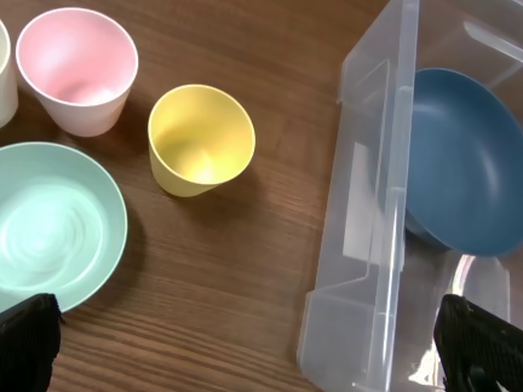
- Which direction in the picture, left or right, would the pink cup at (79, 68) travel if it were pushed directly toward the gripper?
- right
- If you read the image row by row starting at the bottom edge, which of the yellow cup at (201, 138) or the pink cup at (79, 68) comes up first?
- the yellow cup
- Seen from the camera, does reaching the pink cup at (79, 68) from its left put the hand between the yellow cup at (201, 138) and the pink cup at (79, 68)?
- no
- For a person standing where the camera is and facing the same way, which hand, left or right, is nearer to the mint bowl at (26, 229)?
- left
- If paint floods the photo upward from the bottom, does the pink cup at (79, 68) stay clear of it longer than the yellow cup at (201, 138)?
- yes
